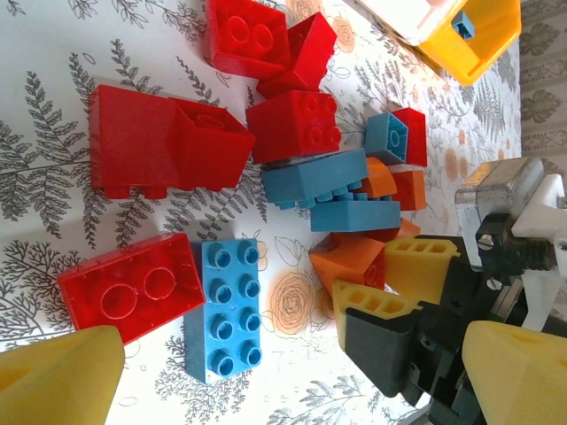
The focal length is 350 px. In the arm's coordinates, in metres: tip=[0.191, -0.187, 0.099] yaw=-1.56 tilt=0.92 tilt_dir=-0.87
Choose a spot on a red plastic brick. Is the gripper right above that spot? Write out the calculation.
Red plastic brick: pixel (128, 297)
Spot straight below the gripper: (179, 309)
Offset right in the picture ≈ -0.019 m
Offset up in the picture ≈ 0.007 m
Picture right, in the arm's axes = (cos(yaw), sin(yaw)) = (cos(-1.56), sin(-1.56)) = (0.011, -1.000)
Picture up, in the arm's axes = (-sin(yaw), cos(yaw)) = (1.000, 0.011)
Move = offset right × picture right + offset up × picture up = -0.019 × (0.011, -1.000) + 0.007 × (1.000, 0.011) = (0.007, 0.019) m
New position = tip + move = (0.191, -0.187) + (0.007, 0.019) = (0.198, -0.168) m
Distance to move = √(0.007² + 0.019²) = 0.02025 m
Lined up (within 0.02 m)? 0.02025 ≥ 0.02, so no
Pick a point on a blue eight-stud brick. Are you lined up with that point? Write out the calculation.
Blue eight-stud brick: pixel (223, 305)
Spot straight below the gripper: (179, 309)
Offset right in the picture ≈ 0.024 m
Offset up in the picture ≈ -0.002 m
Picture right, in the arm's axes = (cos(yaw), sin(yaw)) = (cos(-1.56), sin(-1.56)) = (0.011, -1.000)
Picture up, in the arm's axes = (-sin(yaw), cos(yaw)) = (1.000, 0.011)
Move = offset right × picture right + offset up × picture up = 0.024 × (0.011, -1.000) + (-0.002) × (1.000, 0.011) = (-0.002, -0.024) m
New position = tip + move = (0.191, -0.187) + (-0.002, -0.024) = (0.189, -0.211) m
Distance to move = √((-0.002)² + (-0.024)²) = 0.024 m
Lined up (within 0.02 m)? 0.024 ≥ 0.02, so no
